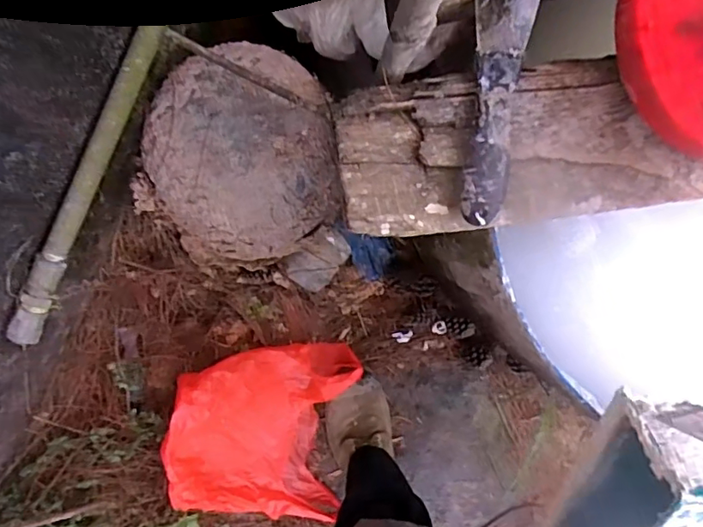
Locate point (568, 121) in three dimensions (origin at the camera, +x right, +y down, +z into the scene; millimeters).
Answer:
(152, -99, 390)

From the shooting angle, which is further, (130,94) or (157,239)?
(157,239)

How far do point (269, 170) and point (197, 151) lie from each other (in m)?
0.09

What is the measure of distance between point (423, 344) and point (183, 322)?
39.5cm

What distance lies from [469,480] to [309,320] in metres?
0.41

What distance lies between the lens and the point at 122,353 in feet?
2.79

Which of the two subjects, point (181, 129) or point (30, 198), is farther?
point (181, 129)

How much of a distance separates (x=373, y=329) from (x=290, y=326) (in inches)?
5.49

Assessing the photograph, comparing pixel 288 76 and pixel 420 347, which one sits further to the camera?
pixel 420 347

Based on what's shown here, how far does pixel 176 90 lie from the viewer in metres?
0.70

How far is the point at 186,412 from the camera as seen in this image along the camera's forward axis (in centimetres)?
79.5

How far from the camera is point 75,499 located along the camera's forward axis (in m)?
0.83

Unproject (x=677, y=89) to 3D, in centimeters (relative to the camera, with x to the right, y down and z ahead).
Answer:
(18.6, -9.9, 31.8)

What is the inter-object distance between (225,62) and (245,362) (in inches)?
17.10

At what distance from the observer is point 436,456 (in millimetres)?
985

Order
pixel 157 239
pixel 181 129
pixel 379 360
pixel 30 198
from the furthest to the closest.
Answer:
pixel 379 360, pixel 157 239, pixel 181 129, pixel 30 198

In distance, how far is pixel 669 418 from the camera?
1.367 ft

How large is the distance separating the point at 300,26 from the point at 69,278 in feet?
1.51

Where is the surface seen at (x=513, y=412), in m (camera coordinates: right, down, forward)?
(0.283, 0.260, 0.972)

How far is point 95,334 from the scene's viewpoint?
0.88 meters

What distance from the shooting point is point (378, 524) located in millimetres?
649

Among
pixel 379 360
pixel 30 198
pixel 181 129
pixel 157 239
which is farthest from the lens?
pixel 379 360

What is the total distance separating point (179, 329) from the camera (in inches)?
33.66
